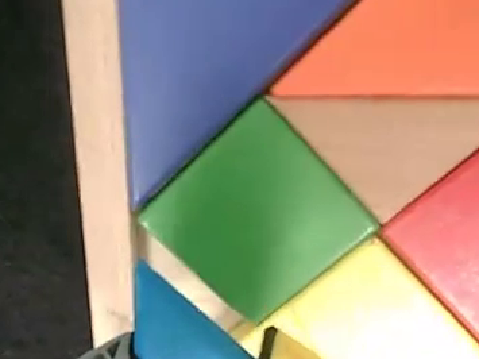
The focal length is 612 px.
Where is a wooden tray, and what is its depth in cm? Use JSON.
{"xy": [82, 146], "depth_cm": 12.4}
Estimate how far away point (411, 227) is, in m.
0.122
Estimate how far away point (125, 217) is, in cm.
13.0
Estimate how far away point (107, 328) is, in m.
0.142
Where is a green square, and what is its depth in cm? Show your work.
Pixel: (257, 208)
Endpoints: (197, 156), (314, 280)
Span in the image = √((314 − 197)² + (280 − 156)²) = 170 px
True span ≈ 3.6 cm
Distance = focal length × true span ÷ span in the image = 612 × 3.6 ÷ 170 = 13.0 cm
